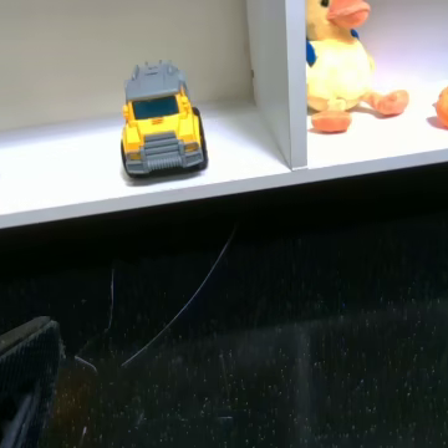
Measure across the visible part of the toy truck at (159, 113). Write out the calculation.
Real span: about 7.8 cm
Edges: (153, 65), (166, 169)
Span in the image = sqrt((166 - 153)^2 + (169 - 65)^2) = 105 px
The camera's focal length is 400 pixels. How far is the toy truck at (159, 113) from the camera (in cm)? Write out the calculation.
Distance = focal length * real span / span in the image = 400 * 7.8 / 105 = 29.7 cm
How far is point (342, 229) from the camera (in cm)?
39.3
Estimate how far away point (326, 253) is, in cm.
36.6
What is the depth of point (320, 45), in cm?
35.1
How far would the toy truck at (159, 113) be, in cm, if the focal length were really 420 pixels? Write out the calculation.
Distance = focal length * real span / span in the image = 420 * 7.8 / 105 = 31.2 cm
